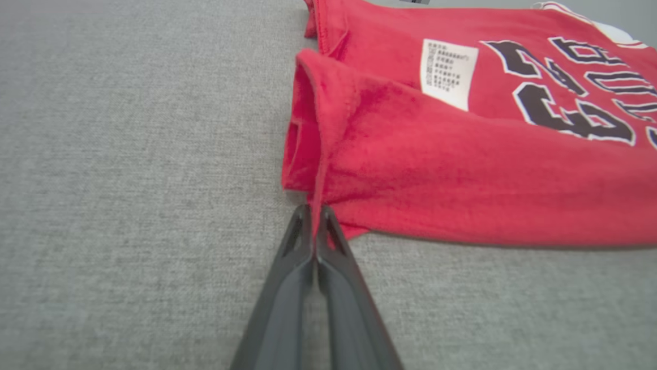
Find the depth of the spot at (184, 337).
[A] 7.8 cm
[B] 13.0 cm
[A] 7.8 cm
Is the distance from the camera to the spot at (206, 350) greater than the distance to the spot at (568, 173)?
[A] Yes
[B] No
[B] No
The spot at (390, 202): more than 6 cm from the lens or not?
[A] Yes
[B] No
[A] Yes
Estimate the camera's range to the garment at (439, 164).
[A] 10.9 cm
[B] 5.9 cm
[A] 10.9 cm
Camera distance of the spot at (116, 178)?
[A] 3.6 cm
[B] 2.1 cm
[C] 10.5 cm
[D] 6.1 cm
[C] 10.5 cm
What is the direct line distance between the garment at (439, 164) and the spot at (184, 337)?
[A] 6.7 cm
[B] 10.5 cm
[B] 10.5 cm
